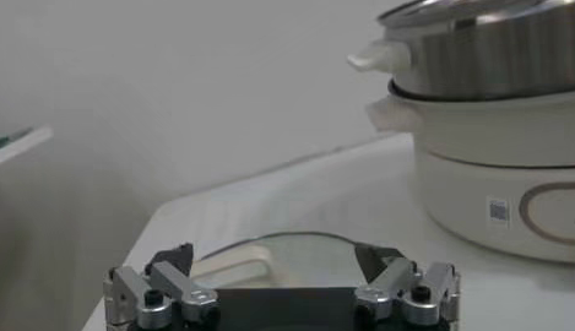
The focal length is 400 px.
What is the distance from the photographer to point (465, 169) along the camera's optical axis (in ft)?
1.17

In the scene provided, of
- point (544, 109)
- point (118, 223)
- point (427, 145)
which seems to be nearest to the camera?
point (544, 109)

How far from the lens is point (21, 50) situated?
0.67 m

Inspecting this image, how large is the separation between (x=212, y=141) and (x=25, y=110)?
35.5cm

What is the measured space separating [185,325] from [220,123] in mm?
589

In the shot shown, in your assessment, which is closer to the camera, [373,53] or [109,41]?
[373,53]

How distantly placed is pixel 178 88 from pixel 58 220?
1.243 ft

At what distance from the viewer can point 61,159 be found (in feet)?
2.42

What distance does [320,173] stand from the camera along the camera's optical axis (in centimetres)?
66.5

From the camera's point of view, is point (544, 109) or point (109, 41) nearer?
point (544, 109)

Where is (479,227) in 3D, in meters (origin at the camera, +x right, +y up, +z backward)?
(0.167, -0.054, -0.366)

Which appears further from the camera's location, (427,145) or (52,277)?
(52,277)

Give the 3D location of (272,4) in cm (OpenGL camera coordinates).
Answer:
(-2.5, 26.2, -64.9)

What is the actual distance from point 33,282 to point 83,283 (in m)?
0.12

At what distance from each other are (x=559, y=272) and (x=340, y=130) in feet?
1.43

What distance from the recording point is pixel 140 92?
0.70m

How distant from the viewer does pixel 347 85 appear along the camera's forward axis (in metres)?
0.70

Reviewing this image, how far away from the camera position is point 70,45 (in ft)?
2.18

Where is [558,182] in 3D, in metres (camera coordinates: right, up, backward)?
(0.196, -0.012, -0.308)

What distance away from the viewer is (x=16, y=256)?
32.00 inches

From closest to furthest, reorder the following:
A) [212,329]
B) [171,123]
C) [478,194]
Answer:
[212,329] < [478,194] < [171,123]

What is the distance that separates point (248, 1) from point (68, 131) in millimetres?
409

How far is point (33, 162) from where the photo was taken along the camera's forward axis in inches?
29.10
